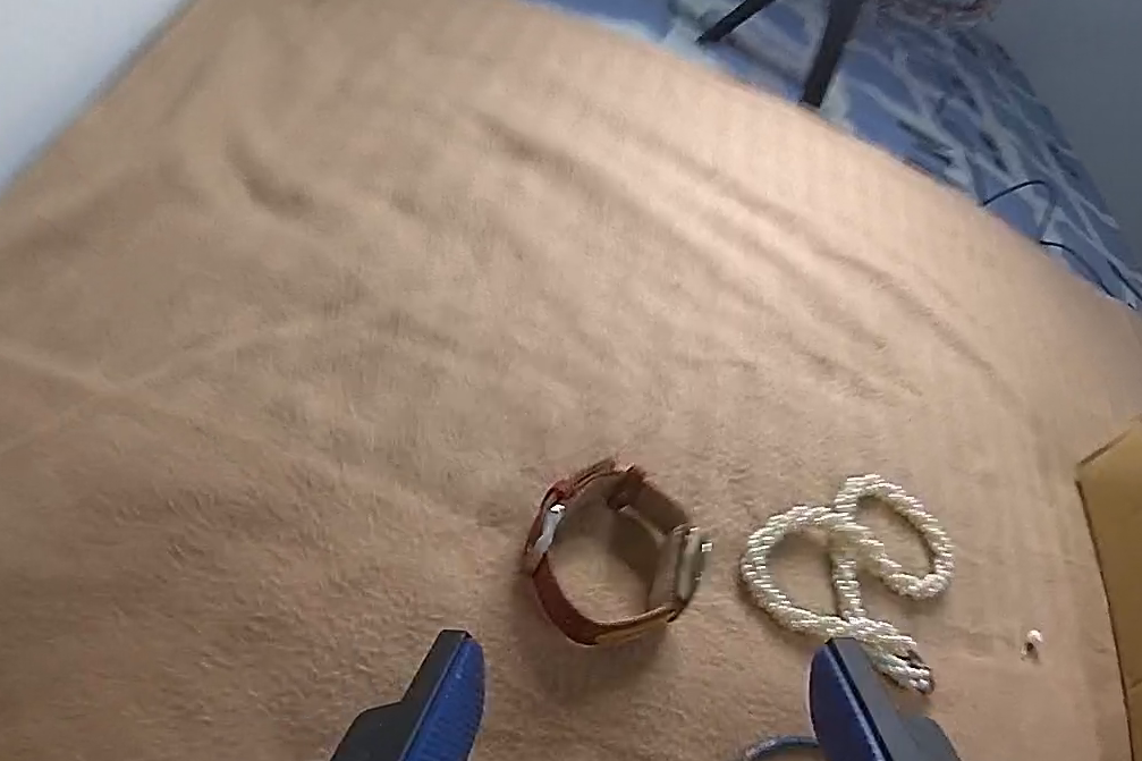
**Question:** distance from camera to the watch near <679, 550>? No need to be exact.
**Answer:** 23 centimetres.

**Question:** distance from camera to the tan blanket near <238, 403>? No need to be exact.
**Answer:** 21 centimetres.

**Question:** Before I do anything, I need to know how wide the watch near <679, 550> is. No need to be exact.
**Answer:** 6 centimetres.

